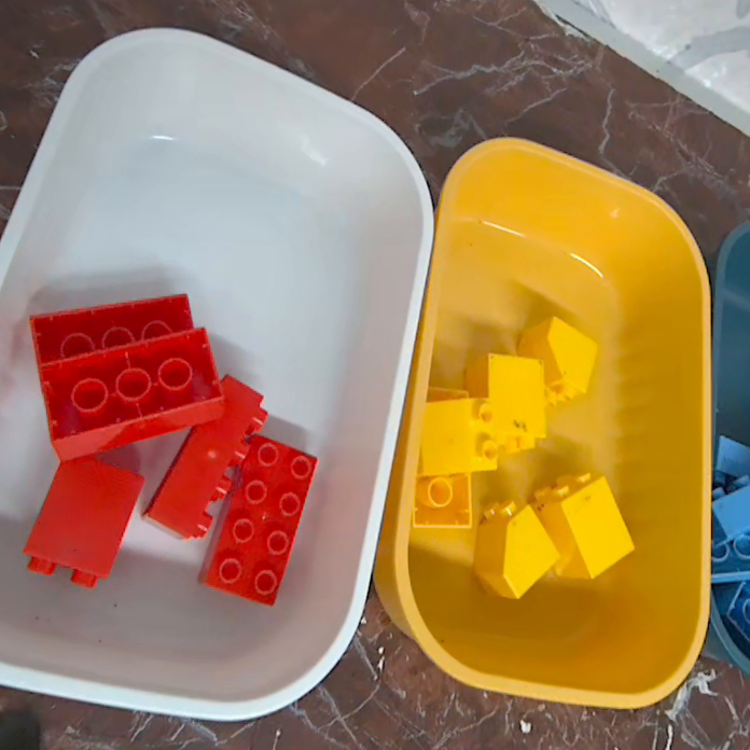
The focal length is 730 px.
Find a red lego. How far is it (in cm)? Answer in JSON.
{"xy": [250, 553], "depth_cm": 31.5}
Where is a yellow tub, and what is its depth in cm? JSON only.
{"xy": [552, 239], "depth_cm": 43.1}
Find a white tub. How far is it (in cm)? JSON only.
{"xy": [222, 185], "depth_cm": 36.7}
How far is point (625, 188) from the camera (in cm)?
39.4
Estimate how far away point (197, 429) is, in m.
0.307
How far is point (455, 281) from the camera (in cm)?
41.0
